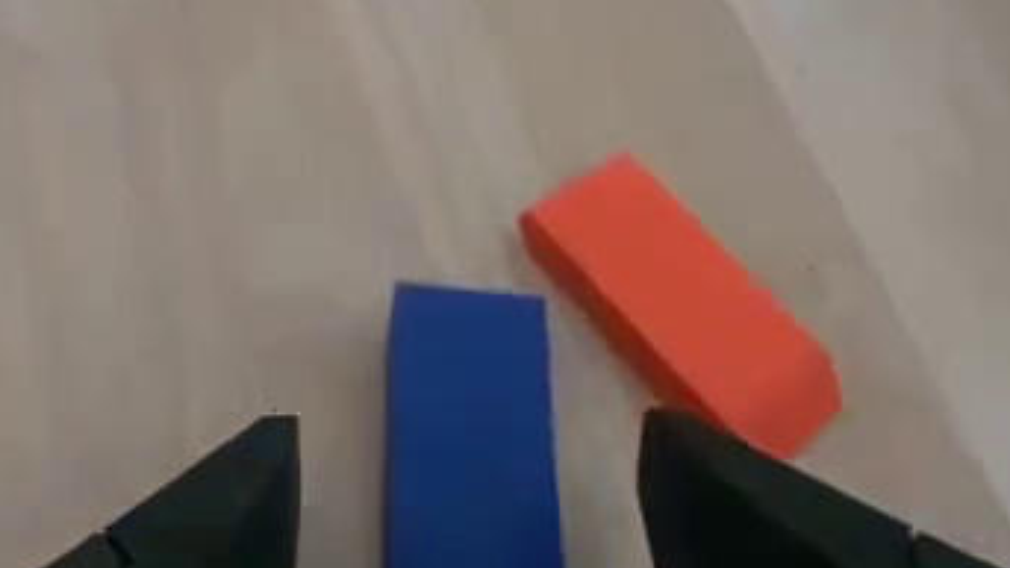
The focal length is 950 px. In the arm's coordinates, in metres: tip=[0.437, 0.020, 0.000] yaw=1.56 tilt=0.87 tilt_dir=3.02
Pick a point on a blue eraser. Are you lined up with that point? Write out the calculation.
Blue eraser: pixel (475, 487)
Spot straight below the gripper: (461, 459)
Gap right in the picture ≈ 0.001 m
Gap up in the picture ≈ -0.004 m
Picture right, in the arm's axes = (cos(yaw), sin(yaw)) = (cos(1.56), sin(1.56)) = (0.011, 1.000)
Picture up, in the arm's axes = (-sin(yaw), cos(yaw)) = (-1.000, 0.011)
Move = gap right × picture right + gap up × picture up = 0.001 × (0.011, 1.000) + (-0.004) × (-1.000, 0.011) = (0.004, 0.001) m
Goal = tip + move = (0.437, 0.020) + (0.004, 0.001) = (0.441, 0.021) m
Length of the move = √(0.004² + 0.001²) = 0.004 m
Lined up (within 0.02 m)? 0.004 < 0.02, so yes
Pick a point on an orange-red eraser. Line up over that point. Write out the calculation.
Orange-red eraser: pixel (681, 328)
Spot straight below the gripper: (461, 459)
Gap right in the picture ≈ 0.030 m
Gap up in the picture ≈ 0.019 m
Picture right, in the arm's axes = (cos(yaw), sin(yaw)) = (cos(1.56), sin(1.56)) = (0.011, 1.000)
Picture up, in the arm's axes = (-sin(yaw), cos(yaw)) = (-1.000, 0.011)
Move = gap right × picture right + gap up × picture up = 0.030 × (0.011, 1.000) + 0.019 × (-1.000, 0.011) = (-0.019, 0.030) m
Goal = tip + move = (0.437, 0.020) + (-0.019, 0.030) = (0.418, 0.050) m
Length of the move = √((-0.019)² + 0.030²) = 0.036 m
Lined up before the move (within 0.02 m)? 0.036 ≥ 0.02, so no
